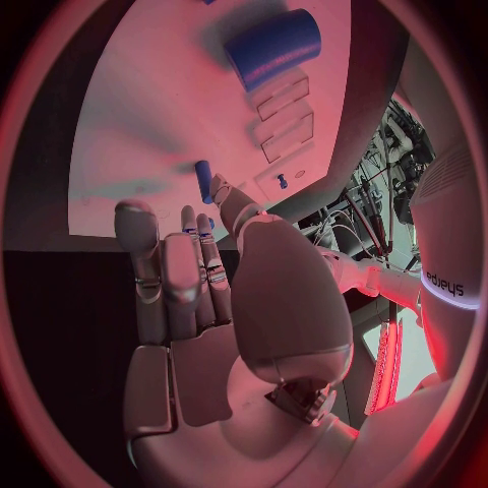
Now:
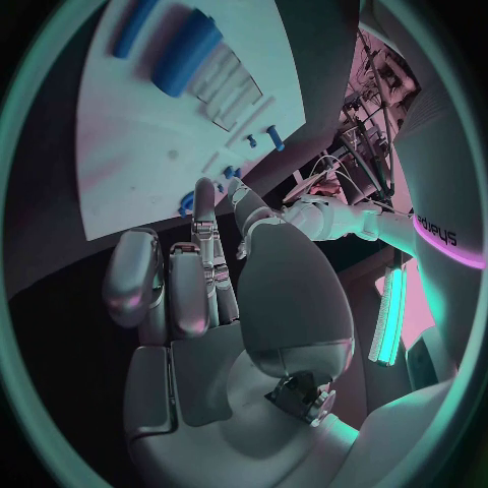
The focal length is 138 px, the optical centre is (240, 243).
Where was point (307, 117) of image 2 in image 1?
[329, 170]
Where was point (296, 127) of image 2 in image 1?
[317, 178]
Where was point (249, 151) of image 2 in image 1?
[273, 191]
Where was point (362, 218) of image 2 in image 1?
[366, 273]
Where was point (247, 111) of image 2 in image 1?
[288, 148]
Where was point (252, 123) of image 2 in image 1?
[287, 163]
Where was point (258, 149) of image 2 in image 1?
[281, 192]
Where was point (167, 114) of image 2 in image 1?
[216, 113]
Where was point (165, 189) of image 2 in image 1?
[178, 206]
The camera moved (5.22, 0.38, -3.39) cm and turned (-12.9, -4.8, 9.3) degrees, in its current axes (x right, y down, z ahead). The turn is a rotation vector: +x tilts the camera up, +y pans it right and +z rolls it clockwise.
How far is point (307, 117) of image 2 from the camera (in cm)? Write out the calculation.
Match in image 1: (329, 170)
Lens distortion: too large to triangulate
Depth ≈ 26.2 cm
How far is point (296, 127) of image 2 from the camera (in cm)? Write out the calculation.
Match in image 1: (317, 178)
Lens distortion: too large to triangulate
Depth ≈ 28.3 cm
